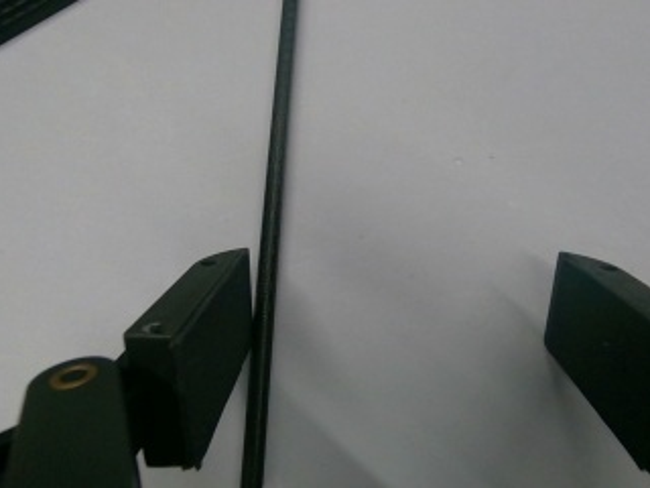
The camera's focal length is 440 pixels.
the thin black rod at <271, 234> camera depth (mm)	121
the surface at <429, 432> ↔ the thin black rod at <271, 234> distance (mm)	63
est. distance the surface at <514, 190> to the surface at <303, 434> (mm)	87
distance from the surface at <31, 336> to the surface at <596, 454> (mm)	139
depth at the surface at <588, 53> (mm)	143
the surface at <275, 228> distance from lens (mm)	122
